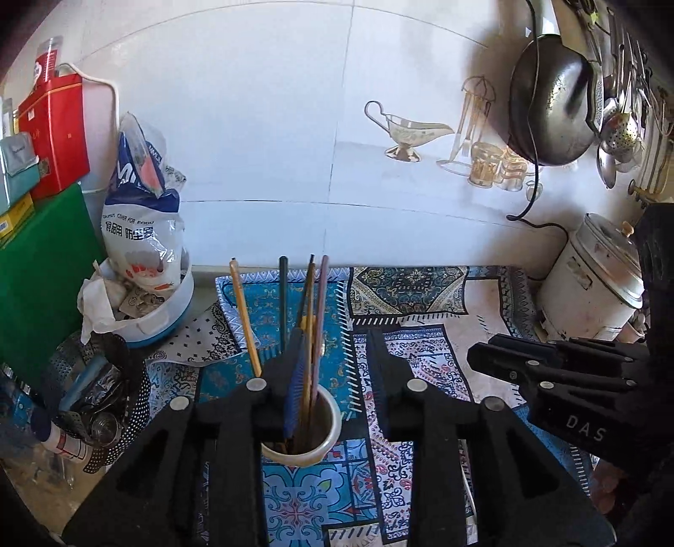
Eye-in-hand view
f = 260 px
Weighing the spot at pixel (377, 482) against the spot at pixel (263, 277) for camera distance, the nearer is the spot at pixel (377, 482).
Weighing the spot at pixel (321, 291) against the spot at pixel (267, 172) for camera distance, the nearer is the spot at pixel (321, 291).
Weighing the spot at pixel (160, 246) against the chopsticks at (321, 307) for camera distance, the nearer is the chopsticks at (321, 307).
